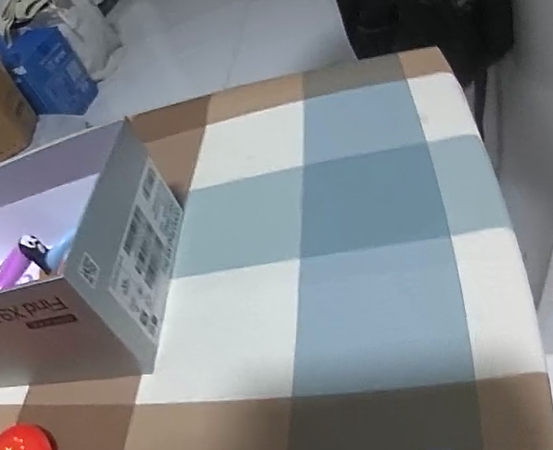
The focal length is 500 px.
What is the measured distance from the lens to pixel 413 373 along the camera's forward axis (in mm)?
157

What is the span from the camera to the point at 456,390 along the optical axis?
0.148 meters

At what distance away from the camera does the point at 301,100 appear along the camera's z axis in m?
0.295

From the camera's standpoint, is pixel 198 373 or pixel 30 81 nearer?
pixel 198 373

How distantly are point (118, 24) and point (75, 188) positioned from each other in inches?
78.56

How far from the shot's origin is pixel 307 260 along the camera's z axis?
206 mm

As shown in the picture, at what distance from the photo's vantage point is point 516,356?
5.85 inches

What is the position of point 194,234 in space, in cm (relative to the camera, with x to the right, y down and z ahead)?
(-3.9, 0.5, 24.0)

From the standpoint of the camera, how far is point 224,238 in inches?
9.10

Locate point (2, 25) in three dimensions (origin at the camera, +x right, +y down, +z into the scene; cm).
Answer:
(-78.7, -64.0, 127.2)

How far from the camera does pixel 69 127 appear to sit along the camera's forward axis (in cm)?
119.4

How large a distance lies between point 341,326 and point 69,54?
1.430 m

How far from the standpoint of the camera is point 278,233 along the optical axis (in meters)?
0.222

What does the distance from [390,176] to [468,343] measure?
0.304ft

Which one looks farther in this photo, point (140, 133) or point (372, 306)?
point (140, 133)

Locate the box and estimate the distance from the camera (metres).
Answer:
(30, 331), 0.169 metres

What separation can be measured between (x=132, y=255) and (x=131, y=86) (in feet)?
4.455

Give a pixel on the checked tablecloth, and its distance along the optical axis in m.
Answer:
(355, 315), 0.180 m

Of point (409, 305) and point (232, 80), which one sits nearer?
point (409, 305)
